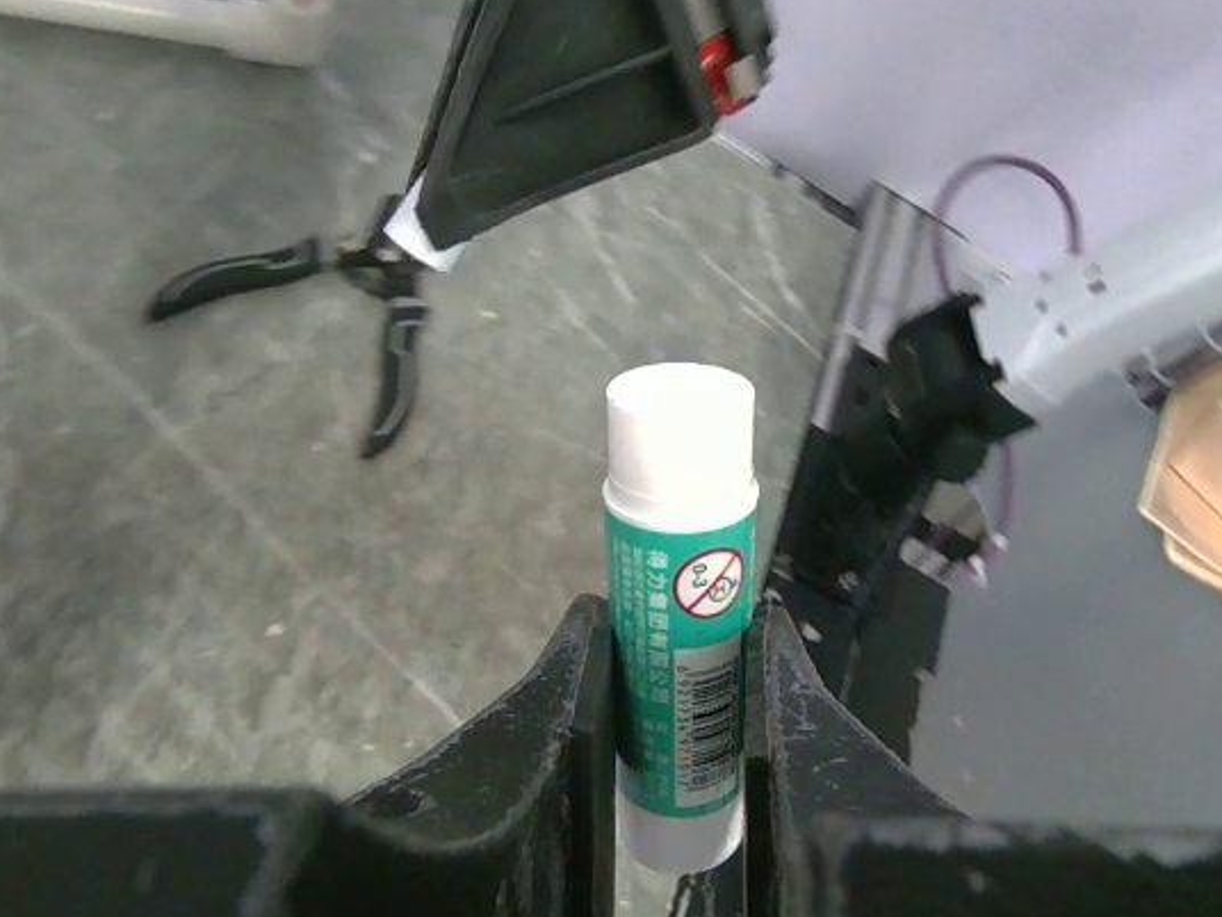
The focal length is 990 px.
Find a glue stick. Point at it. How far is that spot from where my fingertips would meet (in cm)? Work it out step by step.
Where the fingertips would meet: pixel (695, 621), depth: about 14.9 cm
Glue stick: pixel (680, 489), depth: about 11.4 cm
Ahead = object depth - fingertip depth = 11.4 - 14.9 = -3.5 cm
Right of the fingertips: about 0.0 cm
Down from the fingertips: about -1.9 cm
Straight-line distance = sqrt(ahead^2 + right^2 + down^2) = sqrt((-3.5)^2 + 0.0^2 + (-1.9)^2) = 4.0 cm
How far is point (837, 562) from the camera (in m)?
0.61
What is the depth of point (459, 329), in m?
0.57
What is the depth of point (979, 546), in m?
0.68
